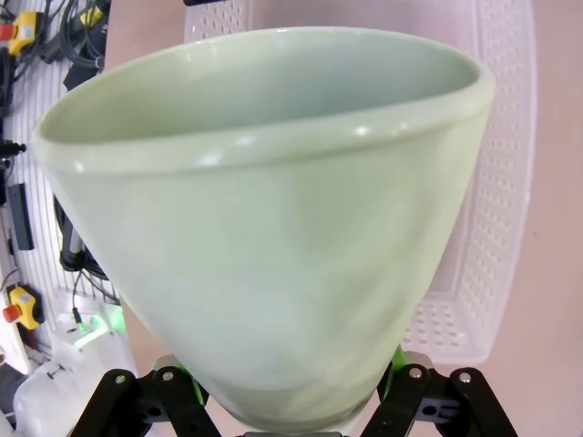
true distance the point at (59,83) to the point at (540,140): 71.5cm
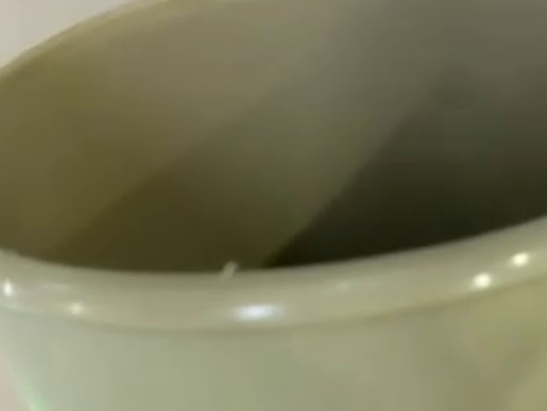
true distance the point at (209,150) to the point at (222,112): 0.6cm
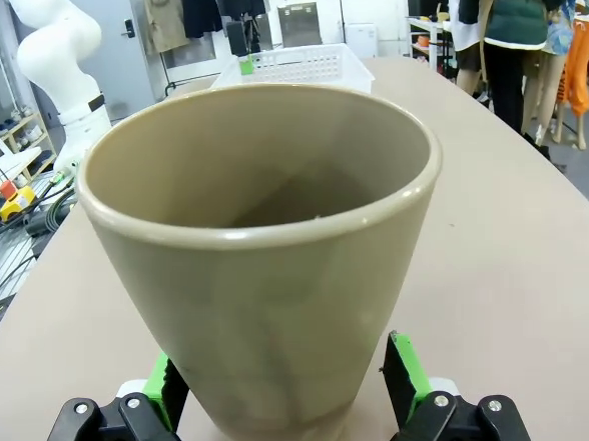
true distance the point at (561,279) to the point at (415,311): 12.7cm
